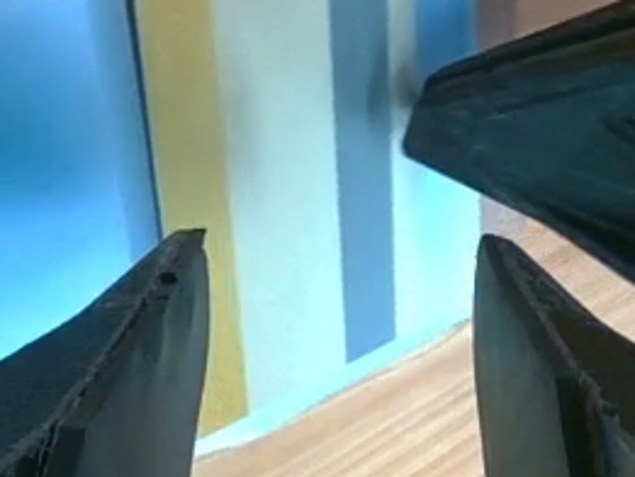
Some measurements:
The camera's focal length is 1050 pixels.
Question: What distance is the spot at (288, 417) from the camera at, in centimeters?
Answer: 21.8

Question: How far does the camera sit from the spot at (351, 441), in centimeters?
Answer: 23.6

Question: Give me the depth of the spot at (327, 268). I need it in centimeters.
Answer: 20.5

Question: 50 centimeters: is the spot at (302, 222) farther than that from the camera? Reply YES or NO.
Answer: NO

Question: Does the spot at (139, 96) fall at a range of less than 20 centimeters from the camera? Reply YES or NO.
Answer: YES

